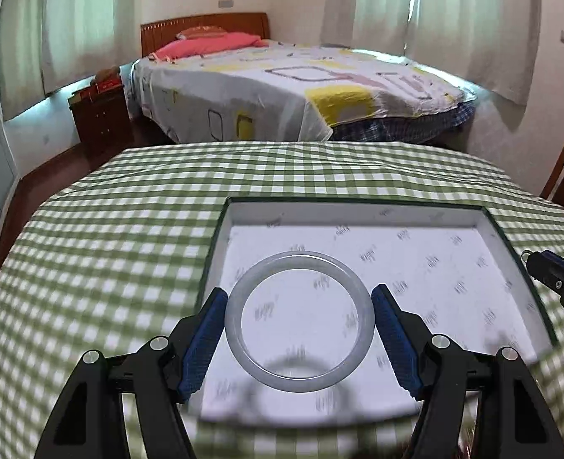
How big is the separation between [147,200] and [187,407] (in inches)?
10.68

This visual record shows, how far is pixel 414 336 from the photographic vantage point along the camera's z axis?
2.81 inches

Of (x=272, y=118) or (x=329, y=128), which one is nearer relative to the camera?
(x=329, y=128)

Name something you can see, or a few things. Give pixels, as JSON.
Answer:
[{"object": "pale bangle", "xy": [299, 322]}]

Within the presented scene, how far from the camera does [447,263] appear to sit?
0.240m

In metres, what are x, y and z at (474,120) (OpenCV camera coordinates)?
(1.237, -0.711, 1.208)

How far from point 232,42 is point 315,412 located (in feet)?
7.287

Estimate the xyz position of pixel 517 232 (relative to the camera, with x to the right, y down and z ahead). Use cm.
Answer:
(36.6, 0.6, 27.6)

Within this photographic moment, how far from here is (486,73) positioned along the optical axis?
94.1 cm

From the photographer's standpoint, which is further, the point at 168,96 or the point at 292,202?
the point at 168,96

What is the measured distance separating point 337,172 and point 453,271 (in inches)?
8.29

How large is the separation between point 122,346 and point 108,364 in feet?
0.507

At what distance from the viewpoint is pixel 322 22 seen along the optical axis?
1655 millimetres

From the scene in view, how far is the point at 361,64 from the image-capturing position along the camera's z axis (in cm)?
99.8

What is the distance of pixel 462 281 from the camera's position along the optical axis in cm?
22.1

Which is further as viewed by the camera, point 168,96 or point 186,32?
point 186,32

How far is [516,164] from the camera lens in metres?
1.086

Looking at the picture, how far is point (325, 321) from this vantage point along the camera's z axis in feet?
0.662
